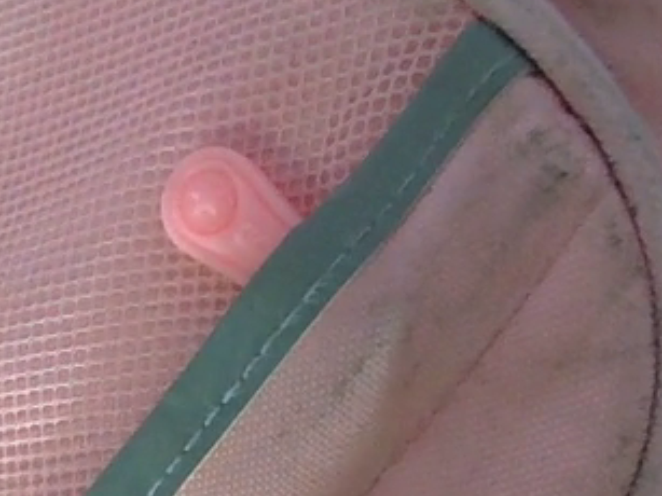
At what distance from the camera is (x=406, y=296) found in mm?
94

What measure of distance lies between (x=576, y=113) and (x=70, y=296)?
0.217 ft

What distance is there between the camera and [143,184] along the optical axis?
11.1cm

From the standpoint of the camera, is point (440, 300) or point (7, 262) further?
point (7, 262)

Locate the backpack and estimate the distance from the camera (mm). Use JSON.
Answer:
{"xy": [22, 376], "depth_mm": 109}

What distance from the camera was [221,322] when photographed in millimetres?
102

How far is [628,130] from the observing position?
0.09m

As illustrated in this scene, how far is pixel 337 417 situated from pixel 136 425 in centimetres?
2.6

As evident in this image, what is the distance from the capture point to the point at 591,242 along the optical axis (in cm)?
9.0

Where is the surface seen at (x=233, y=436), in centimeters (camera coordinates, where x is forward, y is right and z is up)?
(9.8, -1.1, -2.2)

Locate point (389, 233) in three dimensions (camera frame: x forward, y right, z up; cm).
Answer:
(9.6, 0.7, 0.1)

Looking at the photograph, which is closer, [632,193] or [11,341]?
[632,193]

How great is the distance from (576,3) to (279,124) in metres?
0.04

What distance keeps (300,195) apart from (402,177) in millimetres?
13

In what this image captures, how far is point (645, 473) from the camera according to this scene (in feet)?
0.26

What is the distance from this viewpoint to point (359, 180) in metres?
0.10

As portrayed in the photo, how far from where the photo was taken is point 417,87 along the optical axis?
0.328 feet
